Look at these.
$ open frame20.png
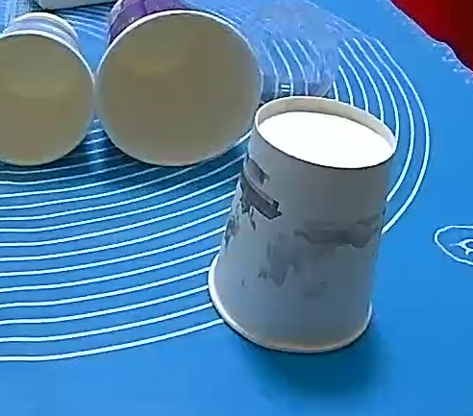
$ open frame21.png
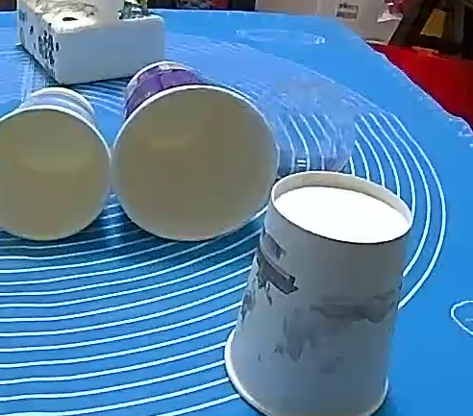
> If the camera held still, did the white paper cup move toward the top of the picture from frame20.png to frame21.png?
no
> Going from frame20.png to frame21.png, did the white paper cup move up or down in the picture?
down
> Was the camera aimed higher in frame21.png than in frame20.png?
yes
